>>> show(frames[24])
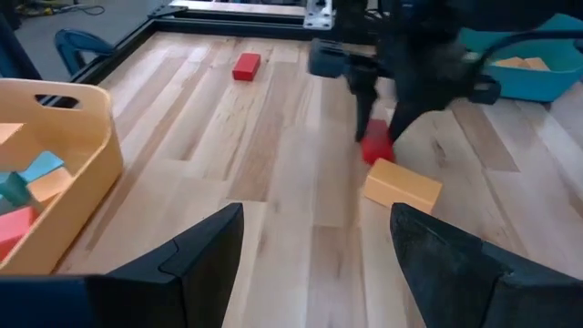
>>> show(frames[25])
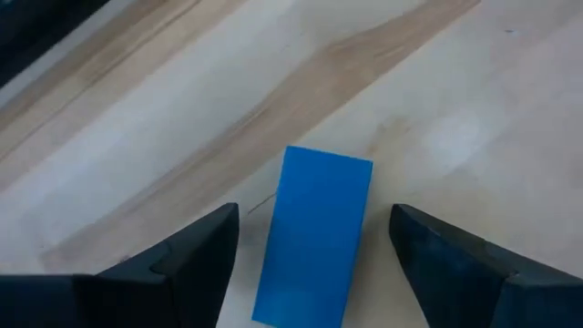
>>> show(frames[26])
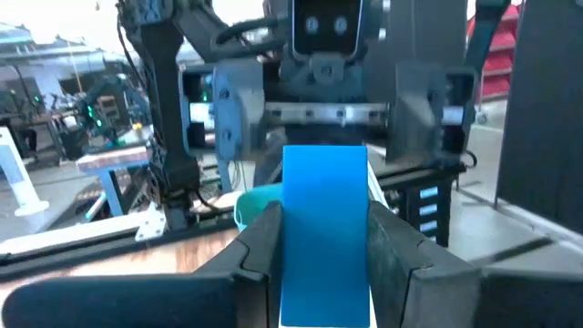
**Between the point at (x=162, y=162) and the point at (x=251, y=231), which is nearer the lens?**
point at (x=251, y=231)

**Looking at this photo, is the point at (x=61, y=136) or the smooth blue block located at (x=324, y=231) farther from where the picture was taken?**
point at (x=61, y=136)

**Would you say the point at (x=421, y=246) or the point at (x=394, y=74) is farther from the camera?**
point at (x=394, y=74)

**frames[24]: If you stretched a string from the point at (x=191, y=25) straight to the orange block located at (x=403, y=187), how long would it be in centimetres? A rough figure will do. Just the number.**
49

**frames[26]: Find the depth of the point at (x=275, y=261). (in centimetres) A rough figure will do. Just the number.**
8

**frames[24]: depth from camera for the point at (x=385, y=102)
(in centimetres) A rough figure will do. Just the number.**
40

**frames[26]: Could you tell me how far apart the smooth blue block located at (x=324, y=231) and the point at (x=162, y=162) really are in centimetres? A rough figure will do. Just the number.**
46

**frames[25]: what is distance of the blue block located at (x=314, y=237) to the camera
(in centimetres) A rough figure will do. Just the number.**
9

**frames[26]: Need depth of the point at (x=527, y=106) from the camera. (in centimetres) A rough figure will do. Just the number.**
183

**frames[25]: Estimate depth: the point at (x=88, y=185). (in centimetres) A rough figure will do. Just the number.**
11

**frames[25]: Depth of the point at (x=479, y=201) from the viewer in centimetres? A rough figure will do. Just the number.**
10

